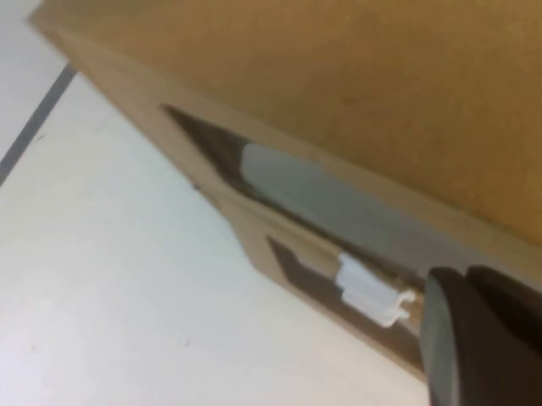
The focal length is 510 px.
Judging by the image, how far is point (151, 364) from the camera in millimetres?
463

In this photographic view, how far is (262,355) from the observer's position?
0.43 metres

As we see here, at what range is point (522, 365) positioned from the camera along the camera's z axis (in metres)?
0.07

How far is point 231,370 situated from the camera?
0.43 m

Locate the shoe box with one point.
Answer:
(339, 68)

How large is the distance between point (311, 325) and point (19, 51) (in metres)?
0.63

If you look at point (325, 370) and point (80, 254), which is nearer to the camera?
point (325, 370)

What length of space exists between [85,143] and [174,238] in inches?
8.20

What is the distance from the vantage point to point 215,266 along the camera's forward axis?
1.605 feet

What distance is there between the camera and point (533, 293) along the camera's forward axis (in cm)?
9.9

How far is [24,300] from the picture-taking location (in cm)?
55.0

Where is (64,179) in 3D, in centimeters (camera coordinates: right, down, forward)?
(-24.0, -3.5, 62.1)

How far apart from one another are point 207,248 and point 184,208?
2.31 inches

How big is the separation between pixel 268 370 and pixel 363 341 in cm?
8.3

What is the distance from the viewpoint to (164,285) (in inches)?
19.62

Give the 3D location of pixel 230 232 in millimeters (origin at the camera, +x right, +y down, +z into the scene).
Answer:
(-33, 23, 500)

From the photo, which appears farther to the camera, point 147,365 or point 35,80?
point 35,80

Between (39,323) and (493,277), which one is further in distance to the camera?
(39,323)
